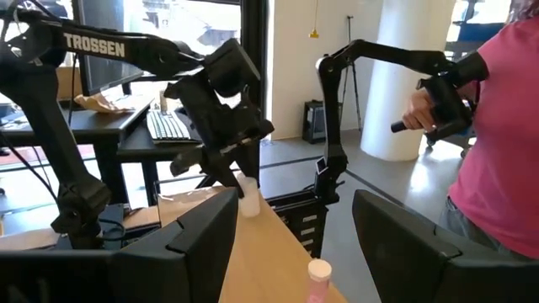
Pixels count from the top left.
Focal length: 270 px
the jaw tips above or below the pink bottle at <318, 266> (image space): Above.
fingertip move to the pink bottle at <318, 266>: Right by 43 mm, down by 171 mm and forward by 152 mm.
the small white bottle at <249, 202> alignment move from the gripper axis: Left by 50 mm and down by 182 mm.
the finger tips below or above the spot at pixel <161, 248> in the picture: Above.
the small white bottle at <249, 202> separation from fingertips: 368 mm.
